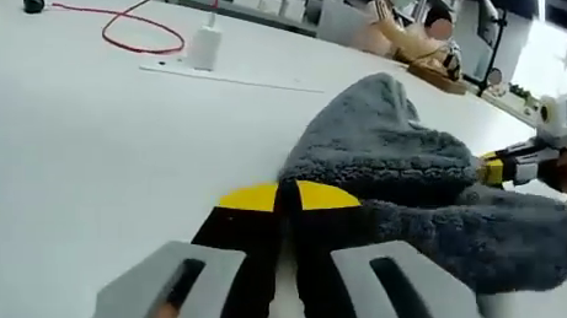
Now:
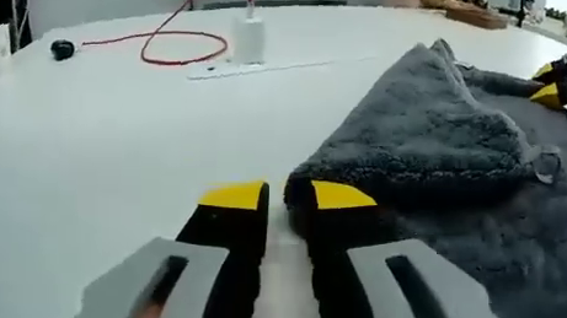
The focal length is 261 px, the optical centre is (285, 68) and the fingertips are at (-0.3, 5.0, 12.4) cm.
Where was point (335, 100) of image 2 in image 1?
[274, 121]
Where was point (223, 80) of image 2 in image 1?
[171, 77]
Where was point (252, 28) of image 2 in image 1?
[210, 36]
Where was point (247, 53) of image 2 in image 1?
[200, 58]
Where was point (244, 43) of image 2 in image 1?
[199, 48]
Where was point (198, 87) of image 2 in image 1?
[147, 78]
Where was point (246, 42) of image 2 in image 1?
[201, 47]
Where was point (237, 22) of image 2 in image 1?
[199, 26]
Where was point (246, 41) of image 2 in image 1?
[202, 46]
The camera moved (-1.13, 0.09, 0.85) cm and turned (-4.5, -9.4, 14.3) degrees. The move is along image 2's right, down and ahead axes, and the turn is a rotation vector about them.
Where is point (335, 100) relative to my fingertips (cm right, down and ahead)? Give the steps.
In image 1: (274, 121)
Lens distortion: small
Without the rotation = (274, 121) rotated by (4.5, 9.4, -14.3) degrees = (327, 96)
Disparity in x = 327 - 335 = -8 px, too small to triangulate
Depth ~ 25.5 cm
Right of the camera = (x - centre x) * depth / focal length = (335 - 285) * 25.5 / 261 = 4.9 cm
Down from the camera = (y - centre y) * depth / focal length = (100 - 68) * 25.5 / 261 = 3.1 cm
From the fingertips = (right, down, depth) - fingertips = (4.9, 3.1, 25.5) - (-0.3, 5.0, 12.4) = (5.2, -1.9, 13.1) cm
If I closed now, would that point be between the fingertips? no
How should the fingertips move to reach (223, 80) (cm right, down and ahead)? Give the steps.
In image 1: (171, 77)
Lens distortion: small
Without the rotation = (171, 77) rotated by (4.5, 9.4, -14.3) degrees = (222, 78)
Disparity in y = 78 - 80 = -2 px, too small to triangulate
Depth ~ 29.3 cm
Right of the camera = (x - centre x) * depth / focal length = (223 - 285) * 29.3 / 261 = -7.0 cm
Down from the camera = (y - centre y) * depth / focal length = (80 - 68) * 29.3 / 261 = 1.3 cm
From the fingertips = (right, down, depth) - fingertips = (-7.0, 1.3, 29.3) - (-0.3, 5.0, 12.4) = (-6.7, -3.7, 16.9) cm
If I closed now, would that point be between the fingertips? no
